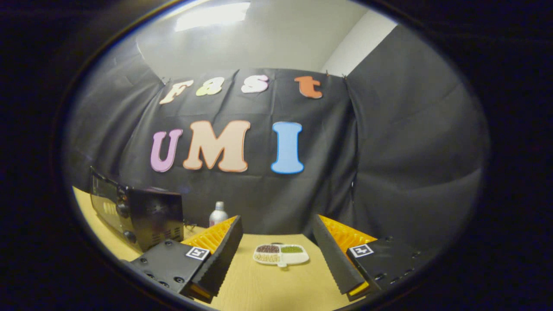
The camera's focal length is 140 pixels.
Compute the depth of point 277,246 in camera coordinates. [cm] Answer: Somewhere near 42.5 cm.
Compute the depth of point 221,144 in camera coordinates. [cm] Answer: Somewhere near 72.7 cm.
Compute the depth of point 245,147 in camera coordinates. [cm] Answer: Somewhere near 73.7 cm.
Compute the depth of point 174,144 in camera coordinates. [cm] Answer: Somewhere near 70.7 cm.
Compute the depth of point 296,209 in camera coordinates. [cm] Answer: Somewhere near 68.3 cm.
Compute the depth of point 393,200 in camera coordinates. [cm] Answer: Somewhere near 49.7 cm.
